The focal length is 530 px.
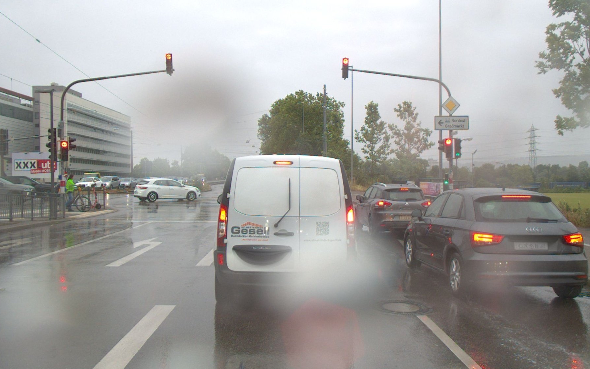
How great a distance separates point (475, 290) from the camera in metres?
6.68

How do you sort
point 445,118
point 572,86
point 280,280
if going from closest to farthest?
point 280,280
point 572,86
point 445,118

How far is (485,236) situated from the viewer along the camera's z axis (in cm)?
668

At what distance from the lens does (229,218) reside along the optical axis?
20.1ft

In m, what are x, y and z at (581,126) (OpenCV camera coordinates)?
(9.27, -1.80, 17.06)

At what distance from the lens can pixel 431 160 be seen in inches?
935

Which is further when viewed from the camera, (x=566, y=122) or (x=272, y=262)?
(x=566, y=122)

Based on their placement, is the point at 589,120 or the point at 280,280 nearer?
the point at 280,280

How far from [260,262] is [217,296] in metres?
0.60

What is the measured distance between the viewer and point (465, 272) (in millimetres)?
6944

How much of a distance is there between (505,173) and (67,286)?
1953 centimetres

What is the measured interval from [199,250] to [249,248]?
577 mm

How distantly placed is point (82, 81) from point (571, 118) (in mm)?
19460

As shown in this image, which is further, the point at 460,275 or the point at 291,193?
the point at 460,275

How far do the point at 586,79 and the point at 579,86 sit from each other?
1.21 m

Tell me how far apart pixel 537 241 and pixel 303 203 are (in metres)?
2.97

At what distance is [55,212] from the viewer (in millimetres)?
19797

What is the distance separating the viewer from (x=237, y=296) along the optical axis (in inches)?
238

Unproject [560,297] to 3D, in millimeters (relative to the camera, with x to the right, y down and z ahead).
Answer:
(3367, 1358, 6686)

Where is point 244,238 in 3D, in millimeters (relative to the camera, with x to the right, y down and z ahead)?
(-582, 596, 6159)

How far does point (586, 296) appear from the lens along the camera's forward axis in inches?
263

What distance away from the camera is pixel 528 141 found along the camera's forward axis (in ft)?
74.3

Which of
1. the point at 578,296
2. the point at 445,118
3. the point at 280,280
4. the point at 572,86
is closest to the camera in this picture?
the point at 280,280
